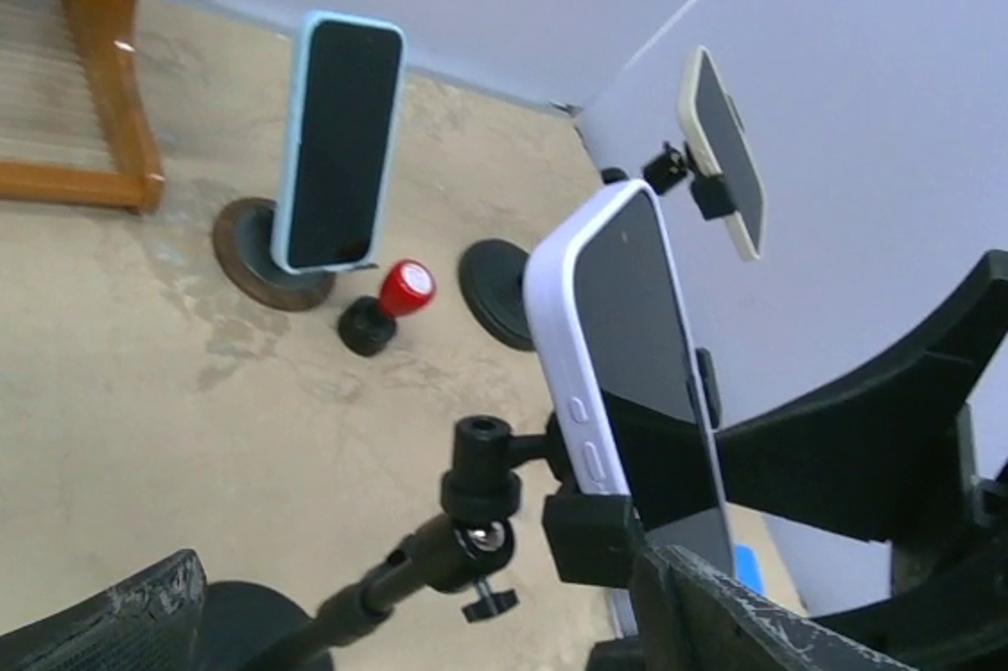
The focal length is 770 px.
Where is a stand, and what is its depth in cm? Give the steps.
Pixel: (291, 291)
Edges: (225, 210), (309, 309)
Apparent size = √((309 − 225)² + (309 − 210)²) = 130 px
Actual size ≈ 8.9 cm
Distance from the camera = focal length × actual size / apparent size = 770 × 8.9 / 130 = 52.7 cm
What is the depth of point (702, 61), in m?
0.506
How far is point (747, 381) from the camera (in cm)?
87.8
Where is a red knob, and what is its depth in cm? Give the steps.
Pixel: (408, 291)
Edges: (383, 311), (426, 268)
Apparent size = √((426 − 383)² + (311 − 268)²) = 61 px
Actual size ≈ 4.1 cm
Distance from the camera = focal length × actual size / apparent size = 770 × 4.1 / 61 = 51.8 cm
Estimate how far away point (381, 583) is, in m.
0.286
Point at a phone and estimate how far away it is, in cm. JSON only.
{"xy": [348, 52], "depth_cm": 43.4}
